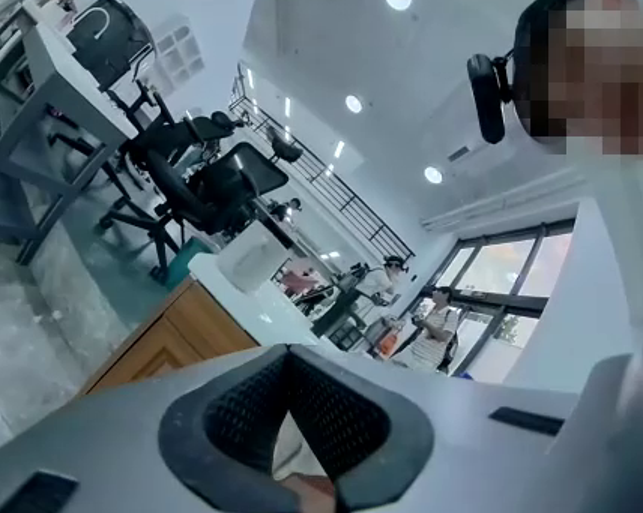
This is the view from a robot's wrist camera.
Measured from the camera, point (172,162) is 1.2 metres away.
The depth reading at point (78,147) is 0.8 metres.
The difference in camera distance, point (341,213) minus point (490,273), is 2.3 metres.
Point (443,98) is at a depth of 4.3 metres.
